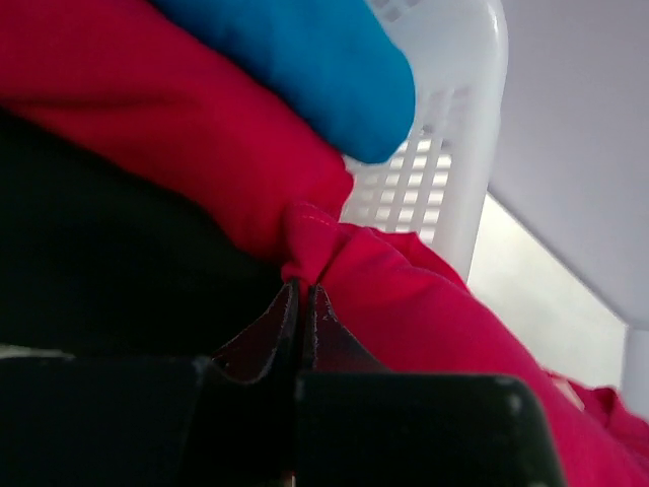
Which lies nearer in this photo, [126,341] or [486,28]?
[126,341]

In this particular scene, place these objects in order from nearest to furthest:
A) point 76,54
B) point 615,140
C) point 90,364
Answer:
point 90,364
point 76,54
point 615,140

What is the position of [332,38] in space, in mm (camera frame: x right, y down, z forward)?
(4, -86, 162)

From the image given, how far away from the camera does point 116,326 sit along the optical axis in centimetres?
15.7

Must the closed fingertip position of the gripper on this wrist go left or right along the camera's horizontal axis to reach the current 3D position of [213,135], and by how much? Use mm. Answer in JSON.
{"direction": "left", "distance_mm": 33}

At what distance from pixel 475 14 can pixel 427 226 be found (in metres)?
0.109

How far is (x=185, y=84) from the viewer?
135 mm

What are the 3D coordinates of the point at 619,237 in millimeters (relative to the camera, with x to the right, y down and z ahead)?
(315, -9, 417)

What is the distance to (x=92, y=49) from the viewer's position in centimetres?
12.1

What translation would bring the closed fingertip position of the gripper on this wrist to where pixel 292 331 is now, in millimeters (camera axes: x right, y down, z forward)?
(-2, 4, -49)

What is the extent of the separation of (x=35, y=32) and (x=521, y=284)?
0.474 metres

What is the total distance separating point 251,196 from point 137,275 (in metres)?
0.058

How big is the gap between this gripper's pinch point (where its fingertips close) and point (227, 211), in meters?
0.045

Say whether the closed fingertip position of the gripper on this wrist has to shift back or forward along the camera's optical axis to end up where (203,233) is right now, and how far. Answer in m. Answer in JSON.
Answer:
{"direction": "forward", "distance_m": 0.026}

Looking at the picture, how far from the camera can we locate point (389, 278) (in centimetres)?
15.0

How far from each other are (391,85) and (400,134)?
2.5 cm

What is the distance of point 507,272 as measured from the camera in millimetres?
433

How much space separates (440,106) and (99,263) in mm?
182

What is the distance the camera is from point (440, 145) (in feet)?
0.692

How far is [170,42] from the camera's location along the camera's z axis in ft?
0.443

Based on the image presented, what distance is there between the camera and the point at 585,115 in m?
0.261

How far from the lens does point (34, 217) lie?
13.7 centimetres

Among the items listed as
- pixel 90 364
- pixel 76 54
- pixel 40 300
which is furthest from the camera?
pixel 40 300

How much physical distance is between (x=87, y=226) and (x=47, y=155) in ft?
0.091

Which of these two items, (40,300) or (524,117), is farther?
(524,117)

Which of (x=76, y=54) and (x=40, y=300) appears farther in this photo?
(x=40, y=300)

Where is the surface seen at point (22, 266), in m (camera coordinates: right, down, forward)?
(-0.105, 0.007, 0.137)
